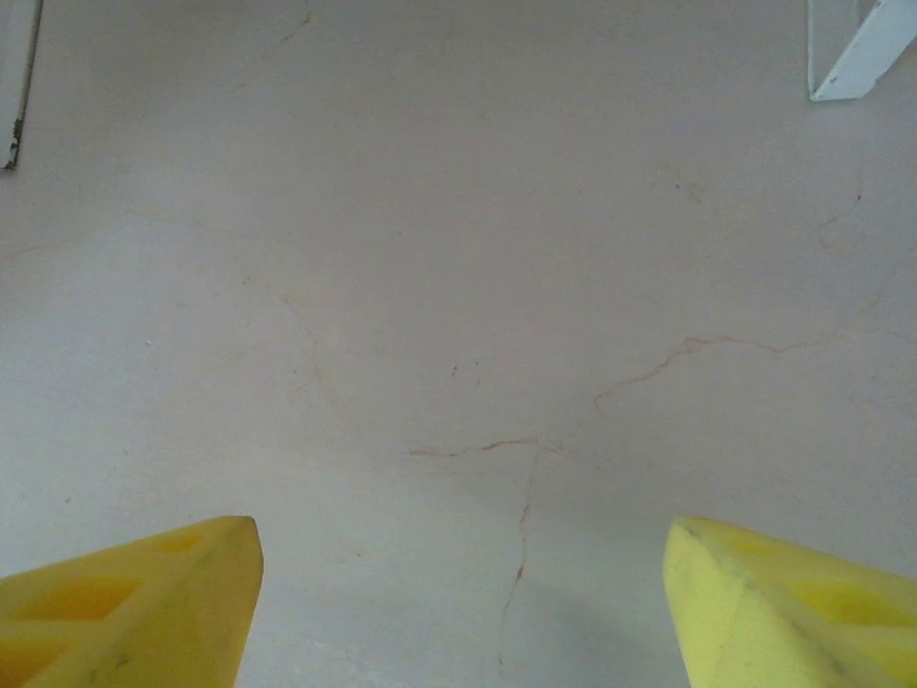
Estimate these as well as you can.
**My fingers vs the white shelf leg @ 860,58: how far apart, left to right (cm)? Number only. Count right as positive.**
+9.0

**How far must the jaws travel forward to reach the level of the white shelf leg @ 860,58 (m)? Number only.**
0.075

